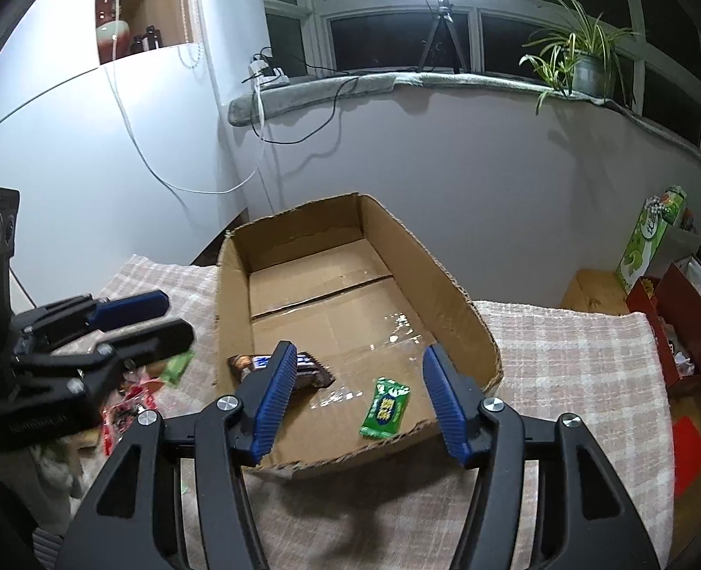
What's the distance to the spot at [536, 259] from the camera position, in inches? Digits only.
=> 24.0
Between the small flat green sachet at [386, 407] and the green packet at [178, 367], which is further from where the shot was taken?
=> green packet
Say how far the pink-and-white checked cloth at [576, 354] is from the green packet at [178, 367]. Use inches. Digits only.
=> 14.9
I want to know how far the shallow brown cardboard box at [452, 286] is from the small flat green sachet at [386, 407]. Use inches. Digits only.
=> 3.8
